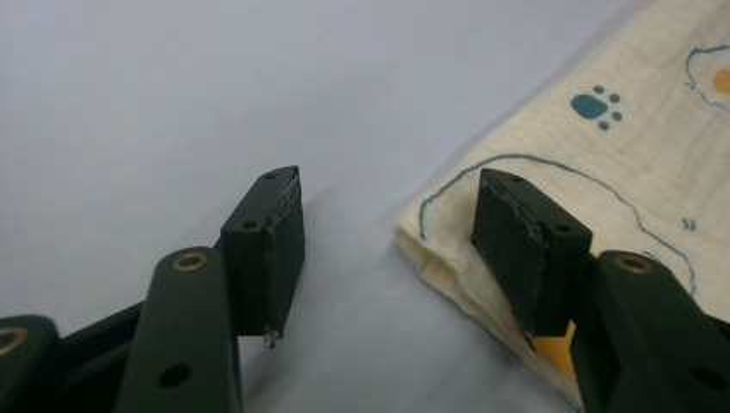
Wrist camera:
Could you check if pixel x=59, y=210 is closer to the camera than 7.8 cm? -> nope
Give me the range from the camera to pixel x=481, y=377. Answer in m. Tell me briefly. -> Pixel x=481, y=377 sits 0.094 m from the camera.
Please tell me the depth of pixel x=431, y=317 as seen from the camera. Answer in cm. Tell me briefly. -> Relative to the camera, pixel x=431, y=317 sits at a depth of 10.0 cm.
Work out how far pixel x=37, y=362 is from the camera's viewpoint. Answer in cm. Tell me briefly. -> From where the picture was taken, pixel x=37, y=362 is about 5.1 cm away.
